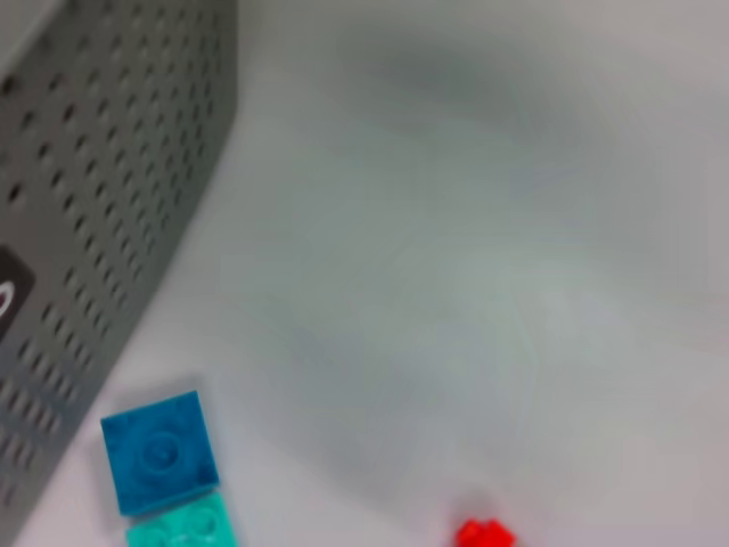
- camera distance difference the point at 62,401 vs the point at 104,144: 0.036 metres
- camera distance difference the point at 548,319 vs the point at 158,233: 0.042 metres
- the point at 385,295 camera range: 0.267 metres
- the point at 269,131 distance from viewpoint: 0.289 metres
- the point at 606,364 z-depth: 0.267 metres
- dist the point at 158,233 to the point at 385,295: 0.088 metres
